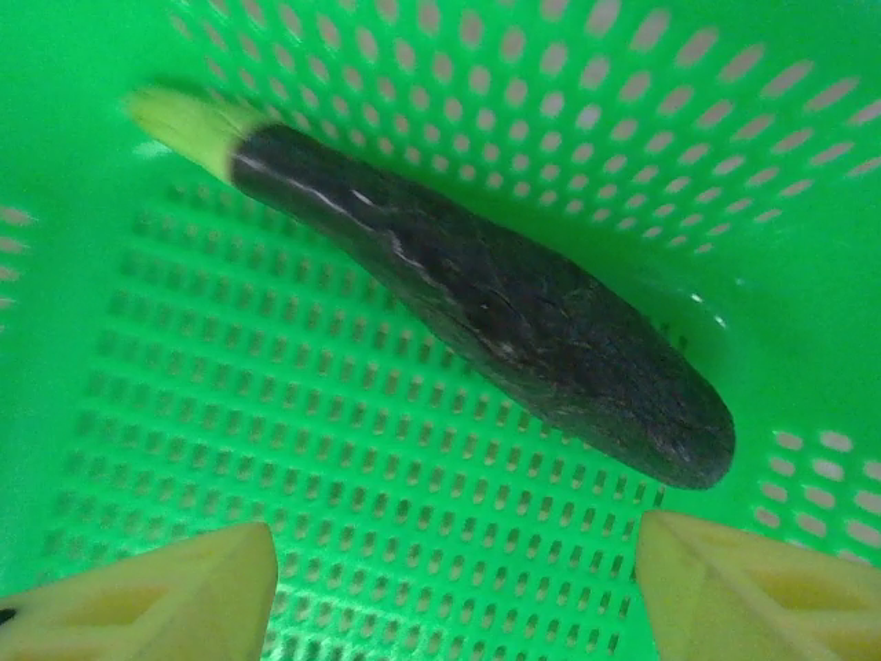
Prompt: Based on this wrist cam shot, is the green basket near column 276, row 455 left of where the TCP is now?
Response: yes

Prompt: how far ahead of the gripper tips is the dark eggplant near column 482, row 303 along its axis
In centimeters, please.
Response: It's 4.5 cm.

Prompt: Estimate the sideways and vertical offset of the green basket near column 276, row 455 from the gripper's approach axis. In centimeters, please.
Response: You'd move 4.9 cm to the left and 2.3 cm down.

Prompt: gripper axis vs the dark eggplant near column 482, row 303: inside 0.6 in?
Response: no

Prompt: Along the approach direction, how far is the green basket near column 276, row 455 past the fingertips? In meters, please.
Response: The green basket near column 276, row 455 is 0.054 m ahead.

